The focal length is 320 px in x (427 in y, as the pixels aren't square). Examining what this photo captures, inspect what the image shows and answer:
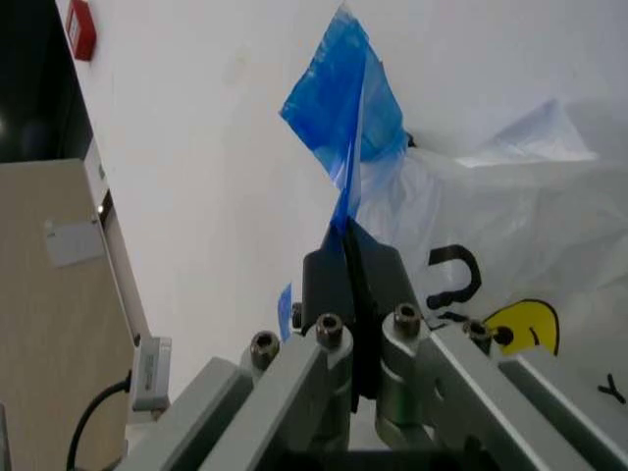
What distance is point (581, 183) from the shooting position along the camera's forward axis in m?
0.26

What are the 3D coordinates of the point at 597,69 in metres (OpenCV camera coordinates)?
(0.259, -0.117, 0.289)

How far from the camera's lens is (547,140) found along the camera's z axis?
0.29 meters

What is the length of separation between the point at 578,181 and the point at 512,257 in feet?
0.22

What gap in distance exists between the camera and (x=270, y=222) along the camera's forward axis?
21.98 inches

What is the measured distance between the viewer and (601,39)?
285 millimetres

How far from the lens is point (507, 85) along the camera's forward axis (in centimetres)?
33.0

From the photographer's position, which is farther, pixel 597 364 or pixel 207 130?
pixel 207 130

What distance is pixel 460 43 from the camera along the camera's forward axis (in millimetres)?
352

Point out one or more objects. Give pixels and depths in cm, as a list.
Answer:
- bag (343, 108): 15.5 cm

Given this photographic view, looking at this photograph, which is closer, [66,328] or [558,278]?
[558,278]

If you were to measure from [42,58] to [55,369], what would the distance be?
2.78m

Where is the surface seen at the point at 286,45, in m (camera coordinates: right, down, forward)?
(-0.042, -0.227, 0.495)

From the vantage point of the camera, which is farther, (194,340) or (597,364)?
(194,340)

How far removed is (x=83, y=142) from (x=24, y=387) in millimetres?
2669

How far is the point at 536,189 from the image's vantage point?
281 millimetres

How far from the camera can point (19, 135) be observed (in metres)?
3.47

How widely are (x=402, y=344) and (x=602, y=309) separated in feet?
0.83
